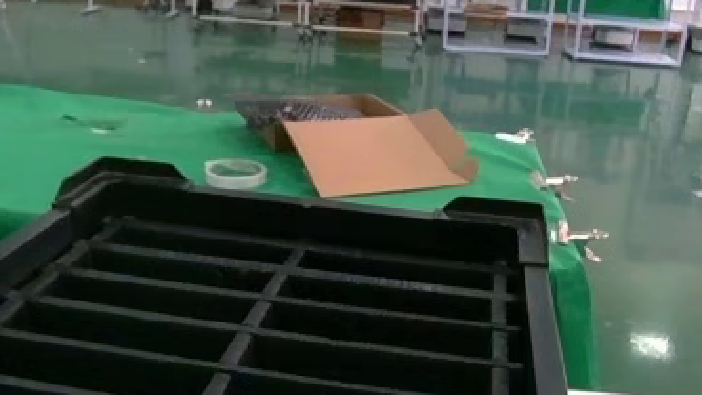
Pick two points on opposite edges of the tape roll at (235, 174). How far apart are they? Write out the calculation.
True size: about 8.7 cm
Opposite edges: (205, 174), (266, 174)
Size in the image = 266 - 205 = 61 px
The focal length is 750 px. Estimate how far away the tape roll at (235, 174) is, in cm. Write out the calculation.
Depth = focal length * true size / size in the image = 750 * 8.7 / 61 = 107.0 cm
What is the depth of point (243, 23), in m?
6.632
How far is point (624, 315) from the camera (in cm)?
237.8
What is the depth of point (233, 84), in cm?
460.8
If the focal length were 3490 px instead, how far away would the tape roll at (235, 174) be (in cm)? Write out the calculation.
Depth = focal length * true size / size in the image = 3490 * 8.7 / 61 = 497.8 cm
